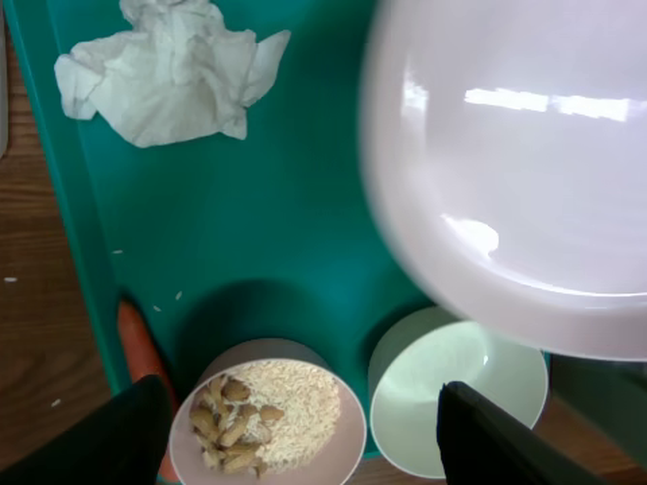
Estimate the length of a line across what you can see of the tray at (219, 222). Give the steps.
Actual size ≈ 17.3 cm
Opposite edges: (64, 227), (357, 173)
Size in the image = √((357 - 64)² + (227 - 173)²) = 298 px
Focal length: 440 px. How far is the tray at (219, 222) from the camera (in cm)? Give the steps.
Distance = focal length × actual size / size in the image = 440 × 17.3 / 298 = 25.5 cm
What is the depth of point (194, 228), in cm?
26.7
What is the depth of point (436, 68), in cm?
12.2
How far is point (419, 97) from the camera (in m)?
0.12
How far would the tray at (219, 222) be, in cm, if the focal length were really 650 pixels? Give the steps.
Distance = focal length × actual size / size in the image = 650 × 17.3 / 298 = 37.7 cm
